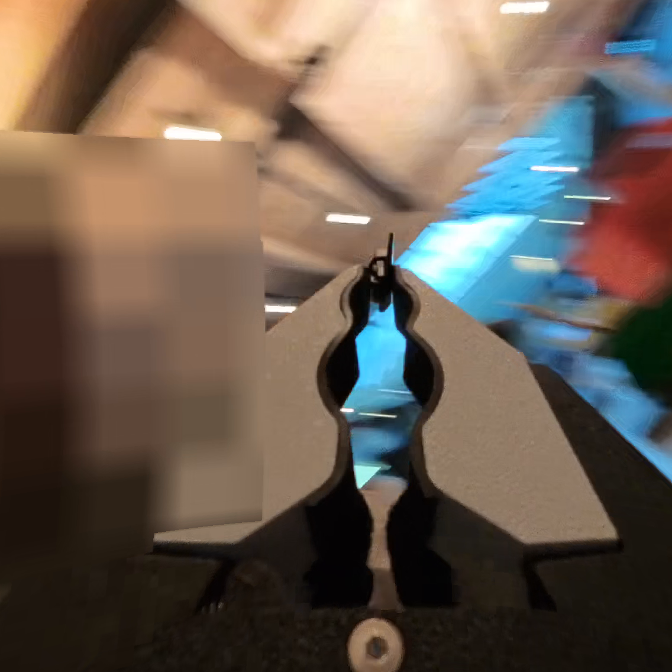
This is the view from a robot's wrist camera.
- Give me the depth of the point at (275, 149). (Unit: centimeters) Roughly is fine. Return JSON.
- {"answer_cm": 379}
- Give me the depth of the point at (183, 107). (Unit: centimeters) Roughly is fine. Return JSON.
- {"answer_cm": 304}
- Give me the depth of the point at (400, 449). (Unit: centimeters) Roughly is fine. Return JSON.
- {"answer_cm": 421}
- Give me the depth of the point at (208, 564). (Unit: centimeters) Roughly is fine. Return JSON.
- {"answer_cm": 7}
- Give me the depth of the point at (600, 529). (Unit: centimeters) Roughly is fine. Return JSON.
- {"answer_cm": 6}
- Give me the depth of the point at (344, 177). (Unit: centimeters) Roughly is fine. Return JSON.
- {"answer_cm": 462}
